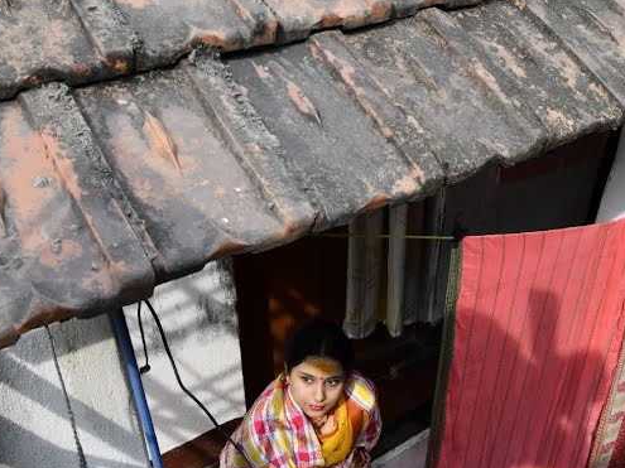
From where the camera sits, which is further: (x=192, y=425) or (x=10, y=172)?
(x=192, y=425)

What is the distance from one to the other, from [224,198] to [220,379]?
6.86 feet

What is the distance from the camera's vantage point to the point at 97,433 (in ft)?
9.16

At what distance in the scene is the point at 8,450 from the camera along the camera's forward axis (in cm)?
255

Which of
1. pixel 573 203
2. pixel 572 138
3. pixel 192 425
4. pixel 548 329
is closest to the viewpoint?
pixel 572 138

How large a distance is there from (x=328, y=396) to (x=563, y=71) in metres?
1.84

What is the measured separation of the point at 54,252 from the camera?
59.6 inches

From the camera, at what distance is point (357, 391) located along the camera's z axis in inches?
144

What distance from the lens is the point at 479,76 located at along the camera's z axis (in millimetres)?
2147

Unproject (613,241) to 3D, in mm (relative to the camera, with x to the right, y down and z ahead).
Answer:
(1288, 34, 2908)

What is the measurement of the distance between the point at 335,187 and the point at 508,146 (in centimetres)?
58

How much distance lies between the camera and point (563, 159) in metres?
4.30

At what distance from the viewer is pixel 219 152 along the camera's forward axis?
1772 mm

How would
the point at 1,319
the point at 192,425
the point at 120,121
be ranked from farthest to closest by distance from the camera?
the point at 192,425
the point at 120,121
the point at 1,319

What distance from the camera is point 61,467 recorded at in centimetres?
275

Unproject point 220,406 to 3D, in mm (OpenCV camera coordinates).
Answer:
(-500, 943, 3685)

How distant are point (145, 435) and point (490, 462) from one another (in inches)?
71.6

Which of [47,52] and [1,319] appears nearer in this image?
[1,319]

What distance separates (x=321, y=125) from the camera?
188cm

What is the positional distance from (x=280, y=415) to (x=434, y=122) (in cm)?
194

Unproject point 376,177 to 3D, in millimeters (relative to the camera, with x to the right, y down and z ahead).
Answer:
(170, -148, 1808)

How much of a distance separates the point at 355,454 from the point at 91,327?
1959 mm

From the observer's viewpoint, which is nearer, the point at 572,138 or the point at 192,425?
the point at 572,138
